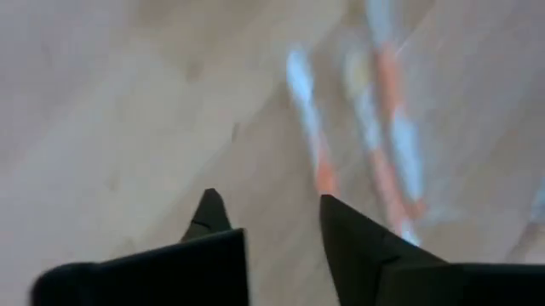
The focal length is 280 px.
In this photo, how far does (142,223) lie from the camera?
179mm

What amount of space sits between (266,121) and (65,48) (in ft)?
0.50

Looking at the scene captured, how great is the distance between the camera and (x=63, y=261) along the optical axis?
0.17m

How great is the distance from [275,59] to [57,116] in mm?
156

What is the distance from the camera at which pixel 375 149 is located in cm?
19.3

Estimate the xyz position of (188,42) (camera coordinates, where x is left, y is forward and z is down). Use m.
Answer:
(0.063, 0.200, -0.082)

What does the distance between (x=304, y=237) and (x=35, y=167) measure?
185 mm

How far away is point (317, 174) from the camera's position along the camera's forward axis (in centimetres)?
18.8

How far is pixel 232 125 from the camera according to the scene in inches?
7.55

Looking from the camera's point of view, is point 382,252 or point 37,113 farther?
point 37,113

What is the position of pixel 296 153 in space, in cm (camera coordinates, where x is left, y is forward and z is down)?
(-1.5, 19.0, -0.2)

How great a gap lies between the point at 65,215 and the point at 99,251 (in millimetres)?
33

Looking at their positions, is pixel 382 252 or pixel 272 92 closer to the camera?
pixel 382 252

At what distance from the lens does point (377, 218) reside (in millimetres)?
186

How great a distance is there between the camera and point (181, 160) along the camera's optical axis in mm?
187

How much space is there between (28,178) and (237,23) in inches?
7.00

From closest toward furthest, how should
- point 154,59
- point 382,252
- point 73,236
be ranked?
point 382,252, point 73,236, point 154,59

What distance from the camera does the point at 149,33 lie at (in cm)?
20.0

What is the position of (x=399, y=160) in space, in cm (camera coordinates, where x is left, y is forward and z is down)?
(-8.8, 19.2, 0.3)

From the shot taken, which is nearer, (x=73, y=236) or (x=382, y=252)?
(x=382, y=252)

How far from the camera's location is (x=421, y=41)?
20.7 centimetres

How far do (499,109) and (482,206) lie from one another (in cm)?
7.3

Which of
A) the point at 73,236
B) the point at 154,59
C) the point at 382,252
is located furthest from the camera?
the point at 154,59
